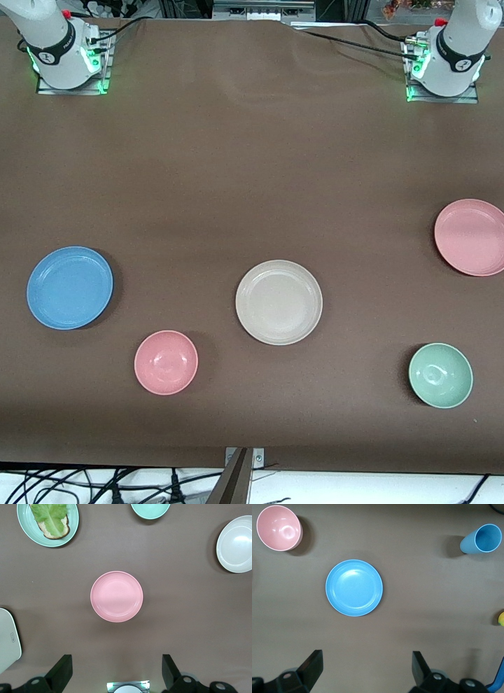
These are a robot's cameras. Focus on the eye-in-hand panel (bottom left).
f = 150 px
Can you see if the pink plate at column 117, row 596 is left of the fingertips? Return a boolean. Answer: True
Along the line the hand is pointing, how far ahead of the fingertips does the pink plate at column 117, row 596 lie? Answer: 43.6 cm.
